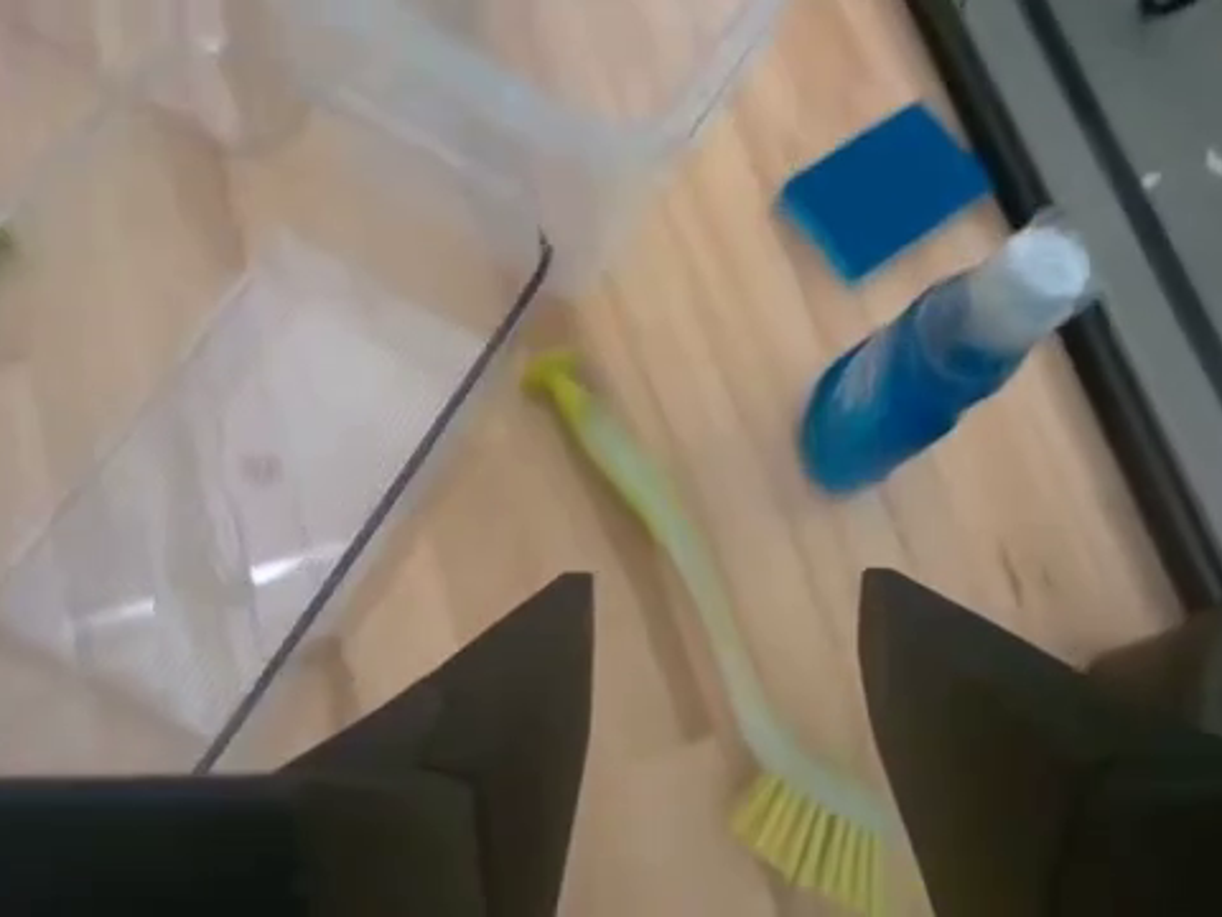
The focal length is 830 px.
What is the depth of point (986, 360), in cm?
27.5
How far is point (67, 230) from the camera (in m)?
0.363
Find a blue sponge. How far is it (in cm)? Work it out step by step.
Location: (897, 179)
Edges: (851, 141), (916, 238)
Apparent size = sqrt((916 - 851)^2 + (238 - 141)^2) = 117 px
Actual size ≈ 6.3 cm
Distance = focal length * actual size / apparent size = 830 * 6.3 / 117 = 44.7 cm
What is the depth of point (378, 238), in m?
0.387
